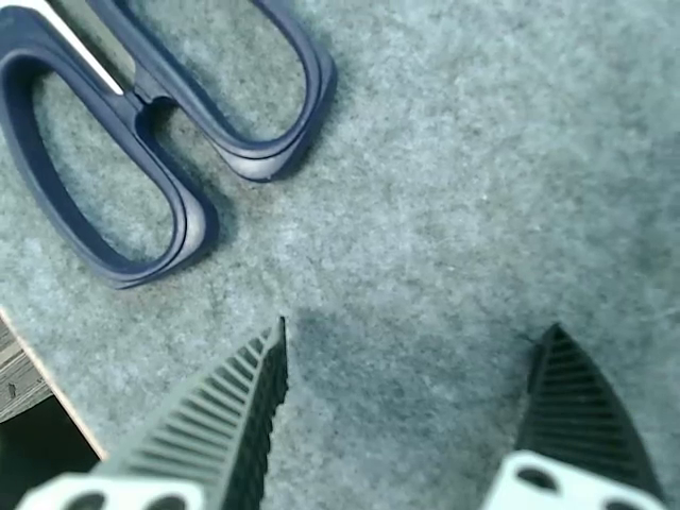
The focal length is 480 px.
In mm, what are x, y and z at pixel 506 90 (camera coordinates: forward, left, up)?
(107, -37, 36)

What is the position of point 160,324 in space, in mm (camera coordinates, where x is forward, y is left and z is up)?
(127, 47, -18)

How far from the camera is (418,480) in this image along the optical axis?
0.403 ft

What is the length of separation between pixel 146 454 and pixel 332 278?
55 millimetres

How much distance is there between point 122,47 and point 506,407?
0.126 metres

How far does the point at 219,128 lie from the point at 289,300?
0.146 ft

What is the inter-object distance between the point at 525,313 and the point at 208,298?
0.257ft

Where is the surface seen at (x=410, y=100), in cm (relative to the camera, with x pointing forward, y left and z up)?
(11.0, -1.7, 3.5)

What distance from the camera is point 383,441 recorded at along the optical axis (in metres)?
0.123

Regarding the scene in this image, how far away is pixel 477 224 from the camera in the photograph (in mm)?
112

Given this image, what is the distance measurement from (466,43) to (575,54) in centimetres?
2.3

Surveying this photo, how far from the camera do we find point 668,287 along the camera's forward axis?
4.22 inches

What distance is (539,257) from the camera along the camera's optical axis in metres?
0.111

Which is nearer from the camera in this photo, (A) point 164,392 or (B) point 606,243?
(B) point 606,243

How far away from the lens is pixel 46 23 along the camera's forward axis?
0.112m

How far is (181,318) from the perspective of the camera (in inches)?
4.97

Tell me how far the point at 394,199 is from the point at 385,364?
4.1 centimetres

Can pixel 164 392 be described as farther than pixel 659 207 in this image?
Yes

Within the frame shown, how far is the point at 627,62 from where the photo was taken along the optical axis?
103 millimetres

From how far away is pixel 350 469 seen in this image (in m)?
0.125
